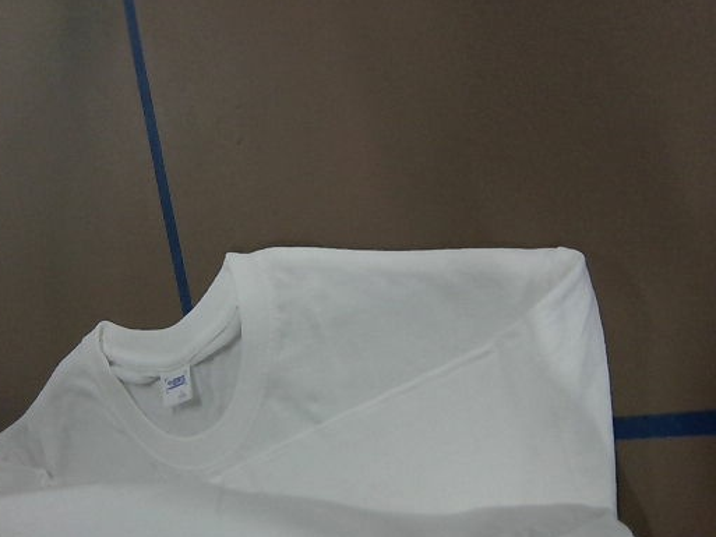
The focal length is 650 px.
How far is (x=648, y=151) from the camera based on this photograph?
0.26 meters

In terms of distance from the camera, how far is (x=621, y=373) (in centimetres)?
27.2

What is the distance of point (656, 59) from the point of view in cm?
25.7

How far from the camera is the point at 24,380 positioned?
0.55 m

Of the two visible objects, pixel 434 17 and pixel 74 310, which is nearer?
pixel 434 17

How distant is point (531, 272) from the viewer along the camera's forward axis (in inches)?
11.46

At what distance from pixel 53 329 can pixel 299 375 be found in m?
0.25

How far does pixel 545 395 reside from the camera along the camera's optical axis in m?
0.29

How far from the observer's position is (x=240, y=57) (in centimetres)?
38.8

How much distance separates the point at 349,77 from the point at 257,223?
0.10m

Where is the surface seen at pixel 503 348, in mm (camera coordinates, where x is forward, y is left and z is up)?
(301, -68, -37)

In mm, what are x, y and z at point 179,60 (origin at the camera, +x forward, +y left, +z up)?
(418, 114, 133)

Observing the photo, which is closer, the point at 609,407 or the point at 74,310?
the point at 609,407

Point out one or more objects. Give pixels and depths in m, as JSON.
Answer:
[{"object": "neck label", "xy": [176, 387], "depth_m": 0.433}]

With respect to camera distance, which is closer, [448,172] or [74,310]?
[448,172]

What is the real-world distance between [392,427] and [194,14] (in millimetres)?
279

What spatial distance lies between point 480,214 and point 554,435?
10.8 centimetres

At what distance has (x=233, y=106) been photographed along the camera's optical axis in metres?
0.39
